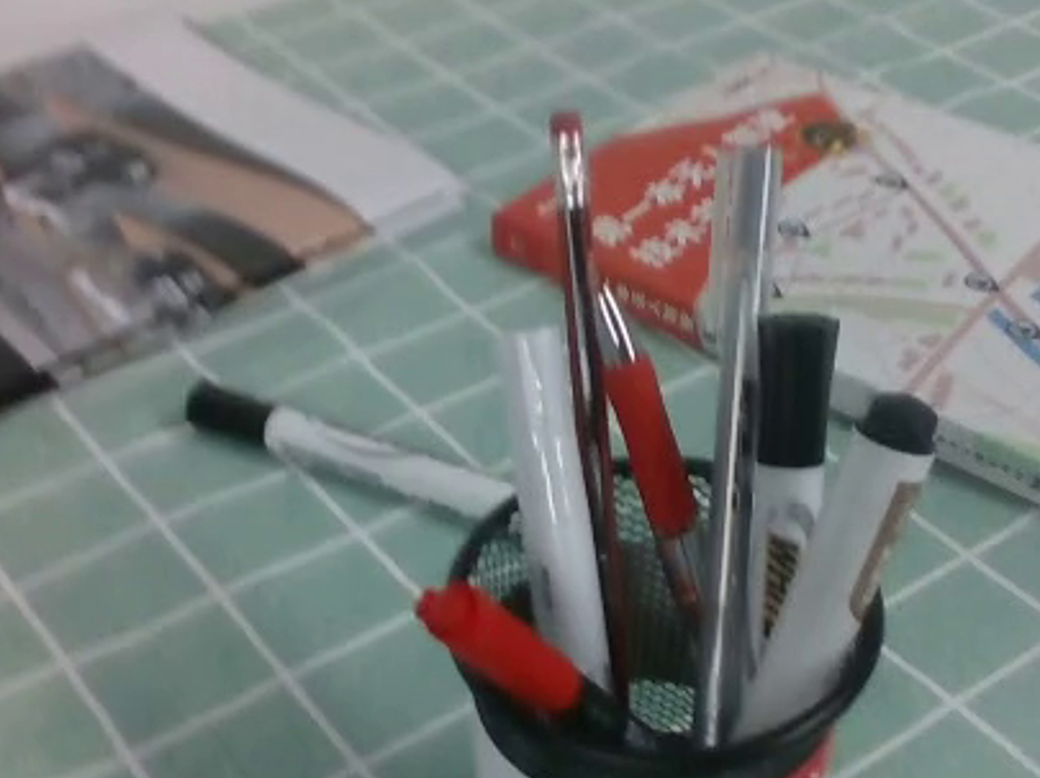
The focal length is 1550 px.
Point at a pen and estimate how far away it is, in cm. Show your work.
Location: (884, 468)
Edges: (803, 556), (877, 588)
Span in pixels = sqrt((877 - 803)^2 + (588 - 556)^2) = 81 px
Physical span ≈ 1.4 cm
Depth = focal length * physical span / span in pixels = 1550 * 1.4 / 81 = 26.8 cm
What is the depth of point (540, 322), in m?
0.557
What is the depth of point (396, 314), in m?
0.561
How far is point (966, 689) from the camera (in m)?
0.431
